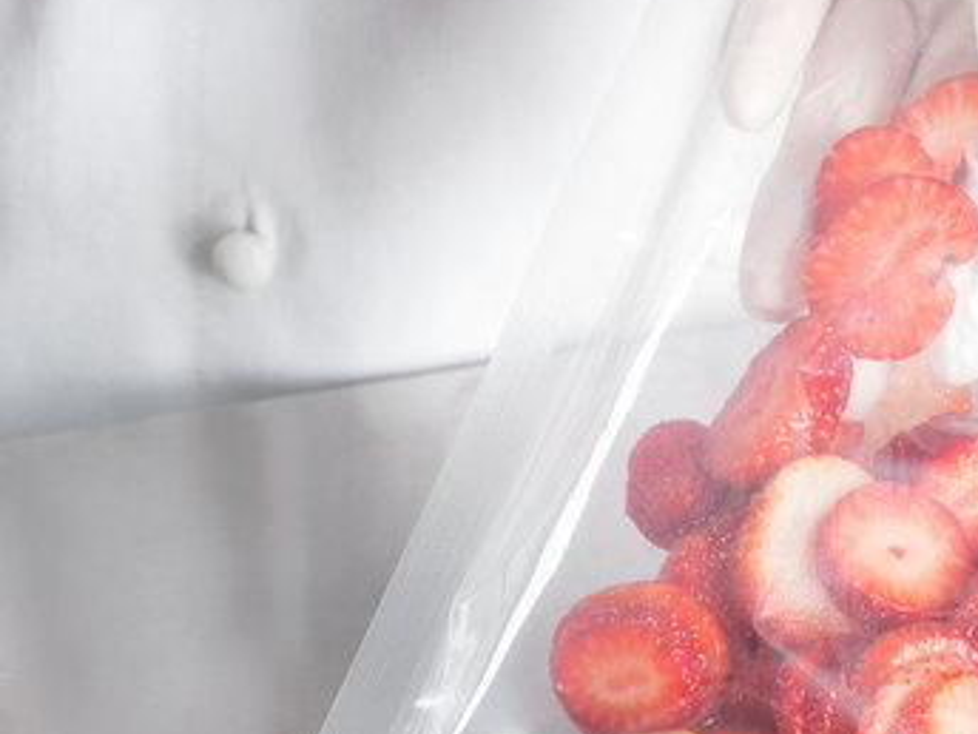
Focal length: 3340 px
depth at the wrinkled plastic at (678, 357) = 709 millimeters
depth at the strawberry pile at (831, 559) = 668 millimeters
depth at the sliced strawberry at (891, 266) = 676 millimeters
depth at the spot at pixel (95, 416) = 872 millimeters
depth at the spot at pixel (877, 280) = 677 millimeters
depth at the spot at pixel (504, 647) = 695 millimeters
